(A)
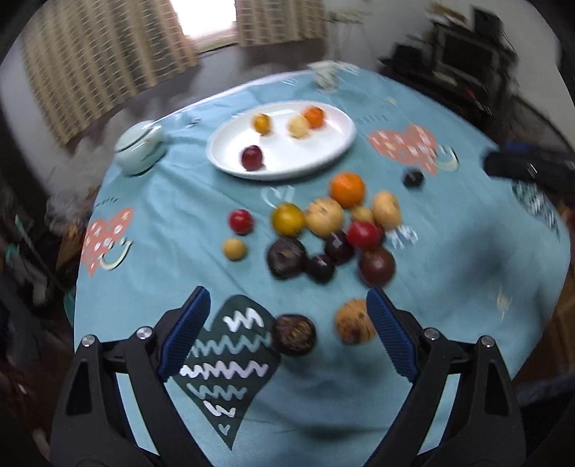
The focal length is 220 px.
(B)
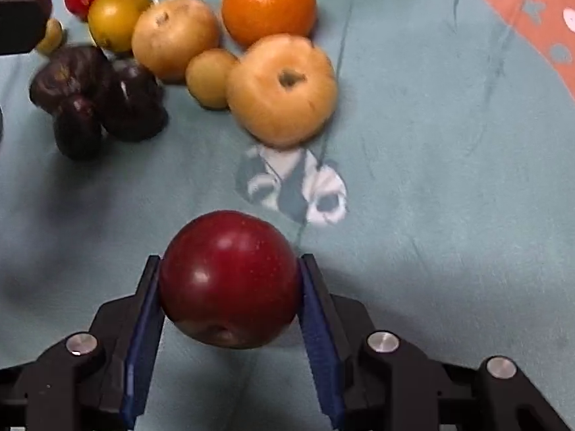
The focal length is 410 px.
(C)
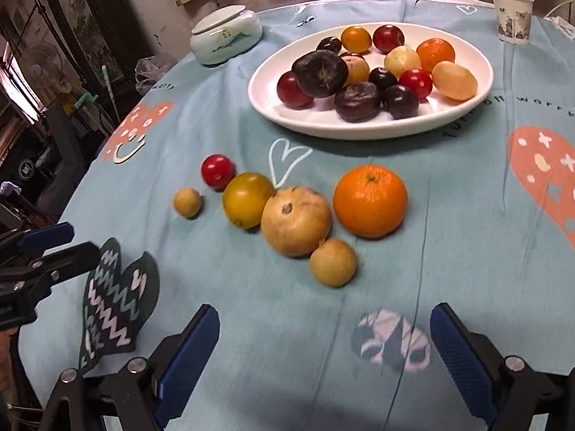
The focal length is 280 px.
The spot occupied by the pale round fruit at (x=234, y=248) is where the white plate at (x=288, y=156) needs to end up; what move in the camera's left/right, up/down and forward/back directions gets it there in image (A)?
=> 0.06 meters left, then 0.14 meters down, then 0.10 meters back
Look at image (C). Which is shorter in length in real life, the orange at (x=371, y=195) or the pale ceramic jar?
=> The orange
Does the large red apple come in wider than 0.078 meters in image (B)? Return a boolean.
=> False
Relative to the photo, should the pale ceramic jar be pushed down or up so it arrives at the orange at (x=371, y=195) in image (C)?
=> Down
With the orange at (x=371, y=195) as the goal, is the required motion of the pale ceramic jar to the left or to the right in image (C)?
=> Right
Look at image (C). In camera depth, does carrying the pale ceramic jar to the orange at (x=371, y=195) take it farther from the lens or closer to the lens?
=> Closer
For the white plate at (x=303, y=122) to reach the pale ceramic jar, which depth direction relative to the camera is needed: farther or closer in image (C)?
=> Farther
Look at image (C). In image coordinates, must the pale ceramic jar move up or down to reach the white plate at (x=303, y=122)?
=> Down
